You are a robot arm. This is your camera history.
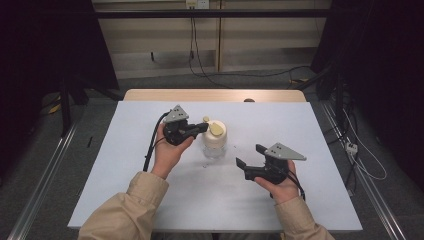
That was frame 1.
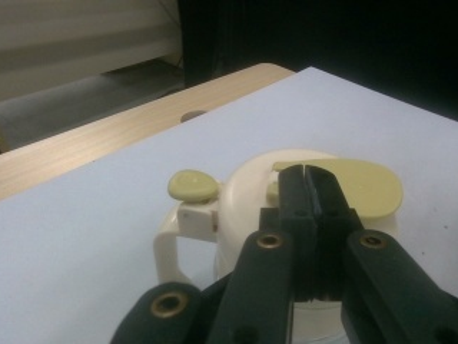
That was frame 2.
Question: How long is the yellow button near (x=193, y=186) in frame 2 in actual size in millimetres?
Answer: 22 mm

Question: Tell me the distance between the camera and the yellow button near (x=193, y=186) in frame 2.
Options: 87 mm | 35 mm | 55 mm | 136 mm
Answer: 136 mm

